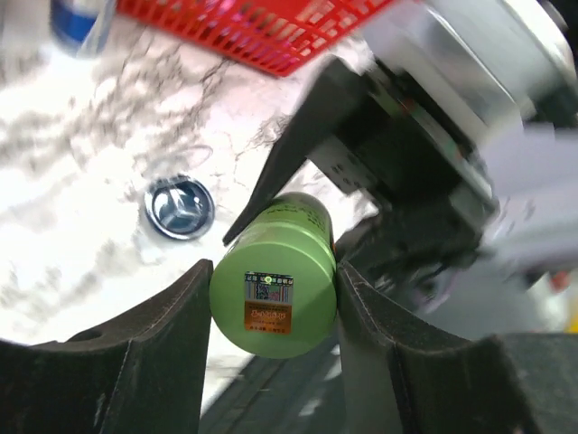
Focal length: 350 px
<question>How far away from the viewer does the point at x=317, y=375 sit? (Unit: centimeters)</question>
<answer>Estimated at 45.8 centimeters.</answer>
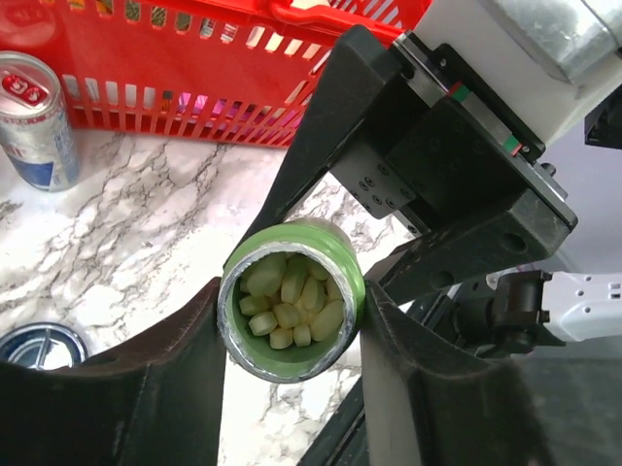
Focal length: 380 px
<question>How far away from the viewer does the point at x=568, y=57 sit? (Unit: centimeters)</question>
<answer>Estimated at 7.7 centimeters.</answer>
